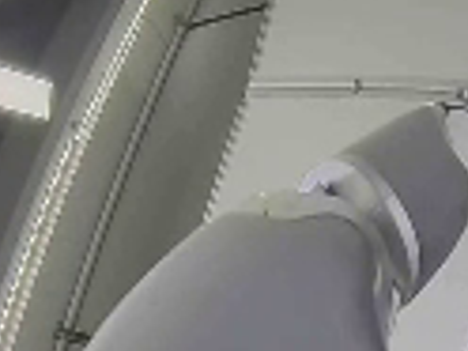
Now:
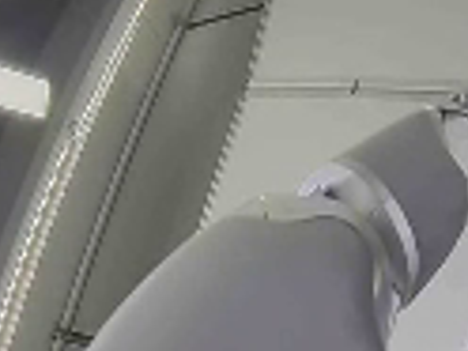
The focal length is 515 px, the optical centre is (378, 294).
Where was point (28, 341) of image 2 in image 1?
[32, 340]
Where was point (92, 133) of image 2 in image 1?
[95, 133]
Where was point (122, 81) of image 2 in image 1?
[125, 80]
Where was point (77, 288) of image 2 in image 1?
[81, 287]
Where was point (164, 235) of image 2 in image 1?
[166, 235]
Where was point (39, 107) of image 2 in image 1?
[40, 107]
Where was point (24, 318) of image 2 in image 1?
[28, 317]
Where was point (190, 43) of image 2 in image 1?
[192, 43]
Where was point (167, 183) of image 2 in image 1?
[170, 182]
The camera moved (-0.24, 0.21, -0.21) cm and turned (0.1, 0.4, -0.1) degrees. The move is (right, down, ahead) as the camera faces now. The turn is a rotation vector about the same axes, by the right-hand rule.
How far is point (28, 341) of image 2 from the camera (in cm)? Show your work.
In image 1: (32, 340)
Lens distortion: too large to triangulate
Depth by eye ~ 138.3 cm
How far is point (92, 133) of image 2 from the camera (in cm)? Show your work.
In image 1: (95, 133)
Lens distortion: too large to triangulate
Depth by eye ~ 167.1 cm
